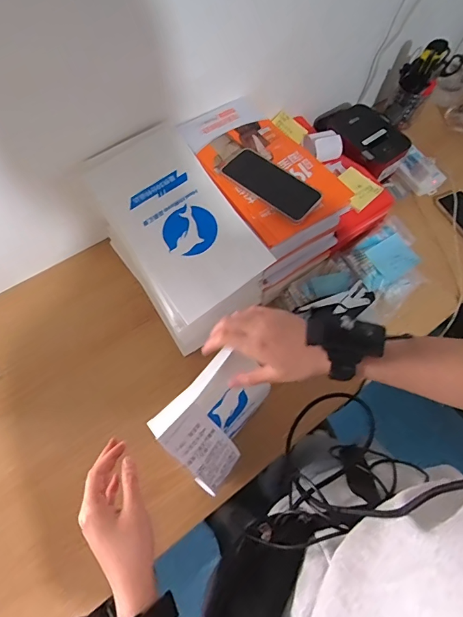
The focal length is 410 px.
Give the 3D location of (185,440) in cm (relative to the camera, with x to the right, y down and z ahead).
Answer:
(-5.3, 14.5, 49.8)

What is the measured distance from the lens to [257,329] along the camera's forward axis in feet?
1.53

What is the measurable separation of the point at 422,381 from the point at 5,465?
59.0 centimetres

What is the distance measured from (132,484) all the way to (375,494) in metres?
0.26

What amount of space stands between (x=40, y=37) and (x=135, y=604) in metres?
0.64

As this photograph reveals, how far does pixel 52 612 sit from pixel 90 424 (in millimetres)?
227

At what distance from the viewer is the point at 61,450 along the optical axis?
2.202 ft

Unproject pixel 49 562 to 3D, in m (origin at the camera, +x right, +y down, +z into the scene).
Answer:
(-0.252, 0.341, 0.627)

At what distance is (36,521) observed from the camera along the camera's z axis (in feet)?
2.09

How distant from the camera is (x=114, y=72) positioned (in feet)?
1.76

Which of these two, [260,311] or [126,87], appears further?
[126,87]

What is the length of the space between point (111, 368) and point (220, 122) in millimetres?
458

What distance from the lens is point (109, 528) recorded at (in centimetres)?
43.1

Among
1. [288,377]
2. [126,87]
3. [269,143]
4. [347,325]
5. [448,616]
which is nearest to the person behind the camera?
[448,616]

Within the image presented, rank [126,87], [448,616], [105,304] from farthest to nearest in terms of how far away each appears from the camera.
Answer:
[105,304] > [126,87] > [448,616]

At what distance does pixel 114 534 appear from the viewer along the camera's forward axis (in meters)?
0.43

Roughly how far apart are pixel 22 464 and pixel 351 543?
49.0cm

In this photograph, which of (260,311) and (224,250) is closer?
(260,311)

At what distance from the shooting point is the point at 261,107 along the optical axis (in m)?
0.80

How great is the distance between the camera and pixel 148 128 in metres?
0.58

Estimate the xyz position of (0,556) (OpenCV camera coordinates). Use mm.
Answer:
(-315, 327, 613)

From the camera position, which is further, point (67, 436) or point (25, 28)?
point (67, 436)

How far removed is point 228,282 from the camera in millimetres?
542
